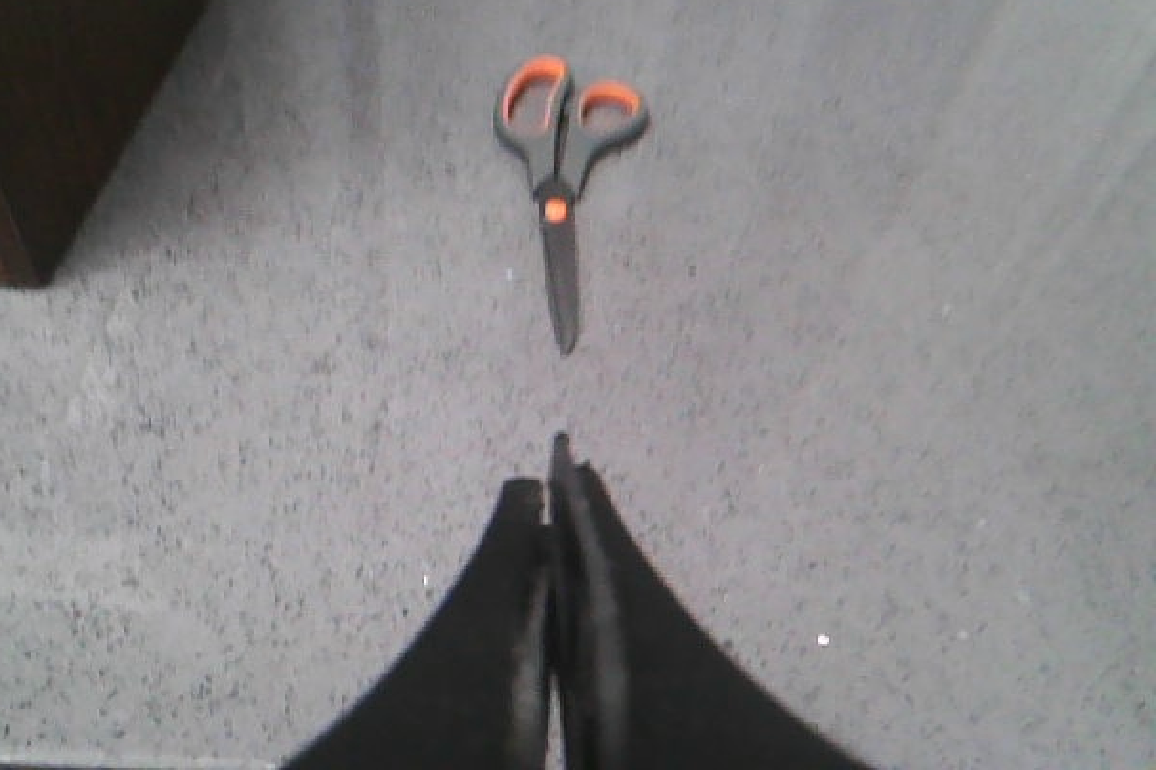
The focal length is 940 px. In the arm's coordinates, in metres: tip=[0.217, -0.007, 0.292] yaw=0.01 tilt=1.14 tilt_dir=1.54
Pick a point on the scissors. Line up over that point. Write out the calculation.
Scissors: pixel (560, 176)
Spot straight below the gripper: below the picture
Offset right in the picture: about 0.021 m
Offset up in the picture: about 0.295 m
Picture right, in the arm's axes = (cos(yaw), sin(yaw)) = (cos(0.01), sin(0.01)) = (1.000, 0.010)
Picture up, in the arm's axes = (-sin(yaw), cos(yaw)) = (-0.010, 1.000)
Move = offset right * picture right + offset up * picture up = 0.021 * (1.000, 0.010) + 0.295 * (-0.010, 1.000) = (0.018, 0.295) m
Target = tip + move = (0.217, -0.007) + (0.018, 0.295) = (0.235, 0.288) m
Distance to move = sqrt(0.018^2 + 0.295^2) = 0.296 m
Lined up before the move (within 0.02 m)? 0.296 >= 0.02, so no
